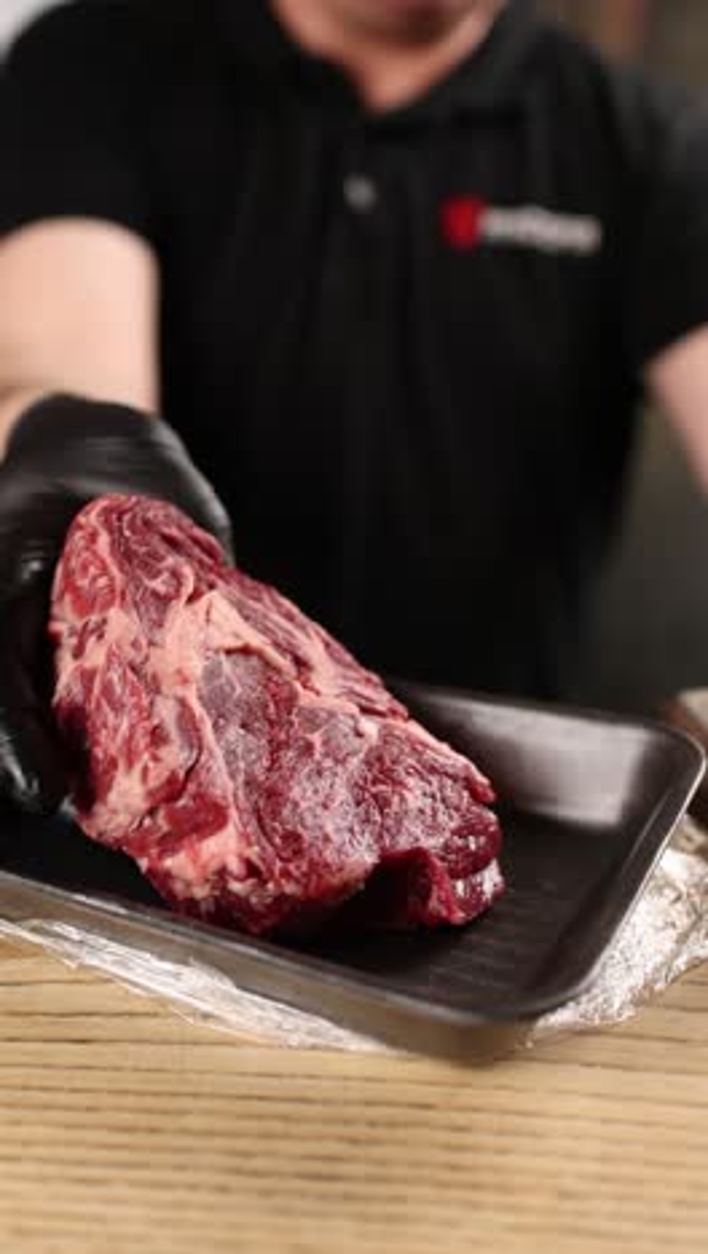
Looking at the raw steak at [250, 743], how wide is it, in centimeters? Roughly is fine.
11 cm
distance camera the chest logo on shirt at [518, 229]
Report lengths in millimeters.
1237 mm
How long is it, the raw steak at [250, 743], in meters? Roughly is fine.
0.20 m
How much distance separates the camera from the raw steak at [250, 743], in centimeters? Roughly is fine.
83 cm
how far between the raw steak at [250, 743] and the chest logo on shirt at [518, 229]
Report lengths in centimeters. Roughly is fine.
50 cm
